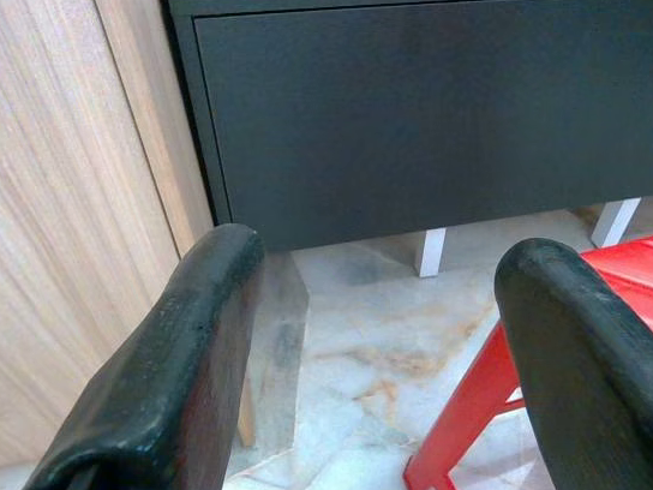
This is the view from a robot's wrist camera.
The depth of the spot at pixel (534, 374) is 0.09 m.
The depth of the spot at pixel (11, 459) is 0.62 m.
The depth of the spot at pixel (28, 214) is 0.38 m.
The depth of the spot at pixel (231, 6) is 0.47 m.
